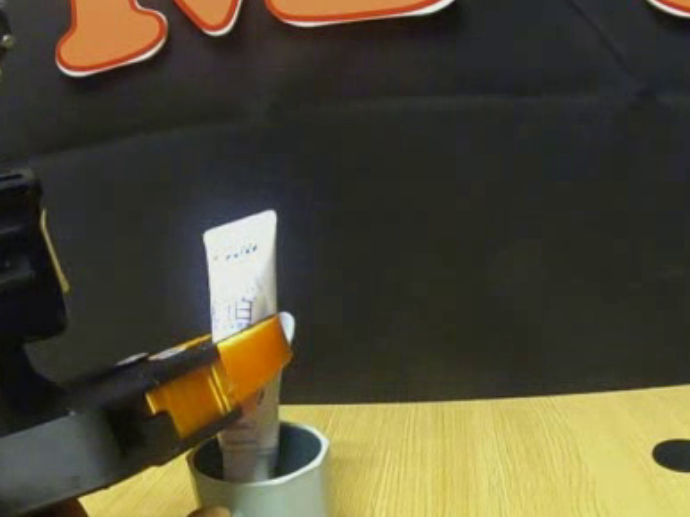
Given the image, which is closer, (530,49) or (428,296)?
(530,49)

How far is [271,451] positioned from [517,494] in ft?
0.58

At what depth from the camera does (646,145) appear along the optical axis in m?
0.40

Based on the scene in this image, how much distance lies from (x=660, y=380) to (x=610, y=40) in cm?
32.7

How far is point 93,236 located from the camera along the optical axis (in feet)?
1.66

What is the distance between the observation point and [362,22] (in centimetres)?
40.7

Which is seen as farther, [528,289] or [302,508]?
[528,289]

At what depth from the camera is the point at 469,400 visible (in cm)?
48.1

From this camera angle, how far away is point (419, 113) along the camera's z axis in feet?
1.39

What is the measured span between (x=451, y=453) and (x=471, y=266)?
167 millimetres

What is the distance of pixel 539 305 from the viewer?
1.483 ft

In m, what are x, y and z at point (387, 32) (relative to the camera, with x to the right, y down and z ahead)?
(0.038, -0.197, 0.407)

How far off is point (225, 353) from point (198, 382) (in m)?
0.02

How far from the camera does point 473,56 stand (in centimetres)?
40.3

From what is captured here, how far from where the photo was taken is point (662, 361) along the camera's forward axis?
444 millimetres

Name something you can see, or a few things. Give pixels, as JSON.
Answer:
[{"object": "toothbrush", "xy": [284, 332]}]

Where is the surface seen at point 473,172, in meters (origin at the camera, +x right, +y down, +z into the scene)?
(0.100, -0.077, 0.431)

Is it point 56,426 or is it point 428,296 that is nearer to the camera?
point 56,426
